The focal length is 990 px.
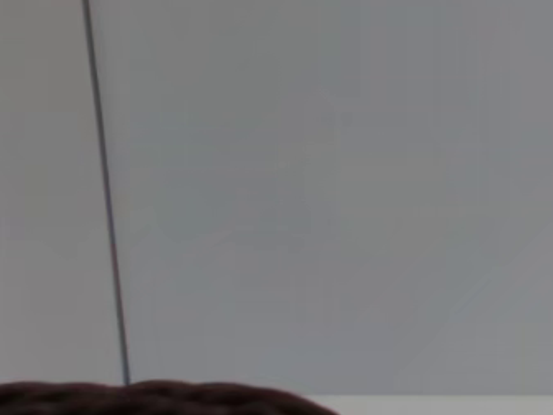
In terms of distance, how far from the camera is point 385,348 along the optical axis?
0.496 metres

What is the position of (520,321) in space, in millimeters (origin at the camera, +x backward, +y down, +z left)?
(-481, 56, -119)

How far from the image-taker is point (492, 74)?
453 millimetres

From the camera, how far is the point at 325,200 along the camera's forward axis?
48.3 centimetres

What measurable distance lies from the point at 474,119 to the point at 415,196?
4.7cm

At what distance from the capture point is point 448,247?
47.8 centimetres

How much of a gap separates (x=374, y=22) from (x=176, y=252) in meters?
0.151

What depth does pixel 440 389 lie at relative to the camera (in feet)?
1.635

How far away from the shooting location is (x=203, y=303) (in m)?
0.508

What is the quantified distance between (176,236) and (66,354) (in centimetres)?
8.7

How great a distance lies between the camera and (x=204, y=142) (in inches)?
19.20

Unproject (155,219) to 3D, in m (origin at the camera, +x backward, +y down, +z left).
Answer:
(-0.502, 0.006, 0.060)

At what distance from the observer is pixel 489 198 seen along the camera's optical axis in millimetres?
469

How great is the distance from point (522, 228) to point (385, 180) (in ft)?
0.227

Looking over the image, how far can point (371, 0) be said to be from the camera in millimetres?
455

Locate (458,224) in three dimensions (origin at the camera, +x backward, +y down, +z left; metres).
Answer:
(-0.475, 0.008, -0.087)

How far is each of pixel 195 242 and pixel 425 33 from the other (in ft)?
0.504

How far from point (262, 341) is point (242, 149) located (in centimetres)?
9.9
